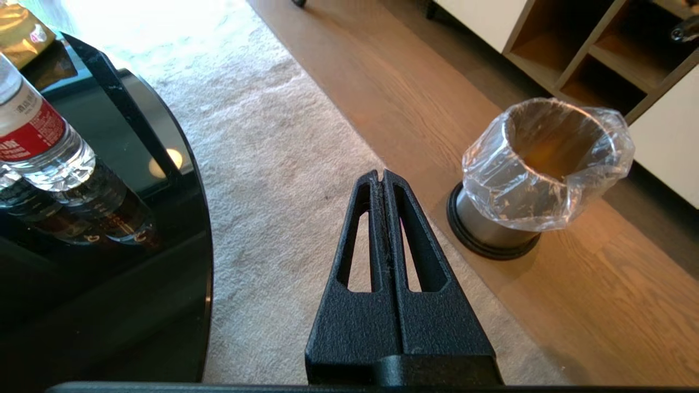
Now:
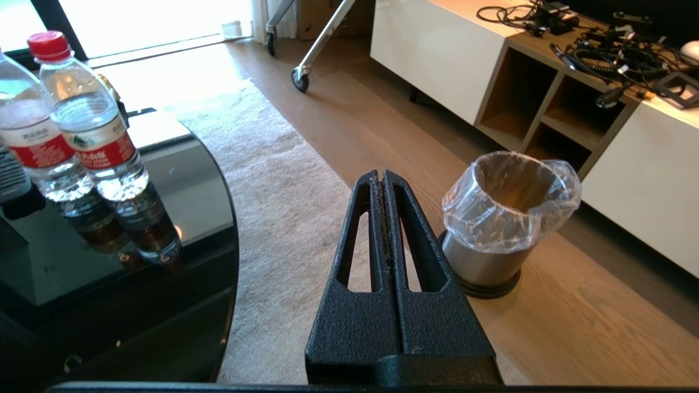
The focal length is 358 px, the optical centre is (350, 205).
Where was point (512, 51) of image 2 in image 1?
out of view
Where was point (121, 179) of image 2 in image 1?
[52, 168]
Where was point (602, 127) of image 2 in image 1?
[666, 63]
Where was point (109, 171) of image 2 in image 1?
[32, 161]
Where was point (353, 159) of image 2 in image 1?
[358, 94]
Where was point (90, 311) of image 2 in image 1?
[26, 355]
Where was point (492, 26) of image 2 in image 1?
out of view
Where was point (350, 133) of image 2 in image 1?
[355, 60]
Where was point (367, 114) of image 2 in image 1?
[376, 36]
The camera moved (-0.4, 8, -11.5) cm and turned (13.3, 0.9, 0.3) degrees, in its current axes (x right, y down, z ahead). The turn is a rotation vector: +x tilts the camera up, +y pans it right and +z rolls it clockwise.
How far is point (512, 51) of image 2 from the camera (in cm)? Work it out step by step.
In image 1: out of view, so can't triangulate
Depth ≈ 103.8 cm
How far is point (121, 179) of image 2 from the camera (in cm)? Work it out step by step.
In image 1: (52, 168)
Lens distortion: small
With the camera's turn undone = (52, 168) rotated by (-13.3, -0.9, -0.3) degrees = (41, 253)
Parallax in x = 41 - 121 = -80 px
Pixels from centre = 41 - 350 = -309 px
Depth = (focal length · move right - pixels from centre · move ahead) / parallax = (358 · (-0.4) - (-309) · (-11.5)) / (-80) = (-143.2 - 3553.5) / (-80) = -3696.7 / (-80) = 46.2 cm
